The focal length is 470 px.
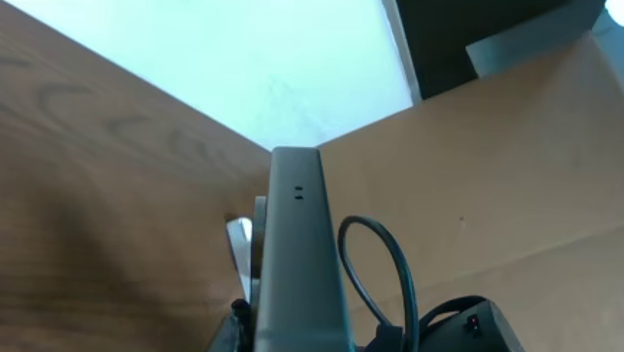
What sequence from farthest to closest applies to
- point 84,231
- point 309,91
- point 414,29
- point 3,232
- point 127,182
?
point 309,91 → point 414,29 → point 127,182 → point 84,231 → point 3,232

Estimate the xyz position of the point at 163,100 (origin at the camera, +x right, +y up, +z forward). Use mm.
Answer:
(-235, 120, 732)

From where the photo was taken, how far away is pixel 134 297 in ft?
1.640

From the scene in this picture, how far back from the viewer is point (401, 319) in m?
1.082

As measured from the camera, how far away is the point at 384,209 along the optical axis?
44.59 inches

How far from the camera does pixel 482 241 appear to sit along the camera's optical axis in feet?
3.426

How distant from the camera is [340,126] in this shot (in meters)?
1.147

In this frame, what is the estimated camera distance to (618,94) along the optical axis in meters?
1.001

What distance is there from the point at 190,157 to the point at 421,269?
60.4 centimetres

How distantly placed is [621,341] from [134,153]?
37.55 inches

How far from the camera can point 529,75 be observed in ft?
3.520

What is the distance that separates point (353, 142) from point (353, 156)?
37 millimetres

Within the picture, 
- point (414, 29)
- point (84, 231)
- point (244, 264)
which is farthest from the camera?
point (414, 29)

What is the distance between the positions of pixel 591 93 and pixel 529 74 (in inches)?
5.17

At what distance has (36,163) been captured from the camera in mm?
436

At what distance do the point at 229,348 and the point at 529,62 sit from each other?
3.804 feet

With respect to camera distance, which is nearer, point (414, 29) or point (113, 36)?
point (113, 36)

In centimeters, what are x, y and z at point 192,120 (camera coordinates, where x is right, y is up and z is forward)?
(-20.9, 9.7, 81.1)

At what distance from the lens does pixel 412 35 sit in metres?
0.846

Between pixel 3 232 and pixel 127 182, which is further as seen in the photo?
pixel 127 182

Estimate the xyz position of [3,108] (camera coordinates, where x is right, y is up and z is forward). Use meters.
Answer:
(-0.286, 0.062, 0.421)

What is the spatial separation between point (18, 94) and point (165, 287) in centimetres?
26.5

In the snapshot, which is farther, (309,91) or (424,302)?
(424,302)
